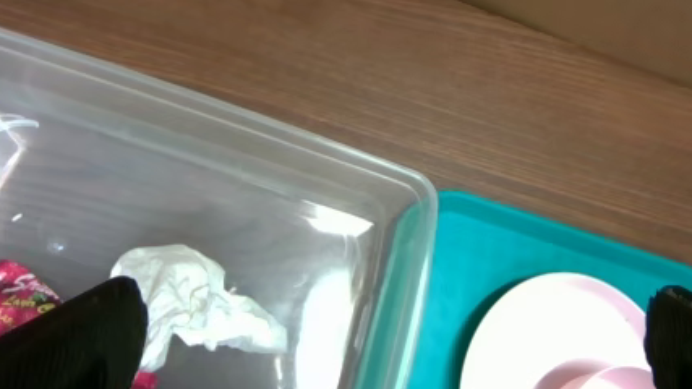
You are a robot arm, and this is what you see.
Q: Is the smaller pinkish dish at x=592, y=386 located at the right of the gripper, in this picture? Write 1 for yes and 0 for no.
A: 1
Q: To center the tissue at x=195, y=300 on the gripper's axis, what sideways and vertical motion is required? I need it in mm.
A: 122 mm left / 163 mm down
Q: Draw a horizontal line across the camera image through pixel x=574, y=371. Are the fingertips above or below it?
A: above
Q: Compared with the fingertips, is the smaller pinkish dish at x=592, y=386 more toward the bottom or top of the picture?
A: bottom
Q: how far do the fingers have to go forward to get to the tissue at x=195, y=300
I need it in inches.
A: about 6 in
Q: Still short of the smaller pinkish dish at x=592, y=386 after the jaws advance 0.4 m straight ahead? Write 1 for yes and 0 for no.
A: 0
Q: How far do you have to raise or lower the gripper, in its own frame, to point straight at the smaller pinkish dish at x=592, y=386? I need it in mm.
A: 294 mm down
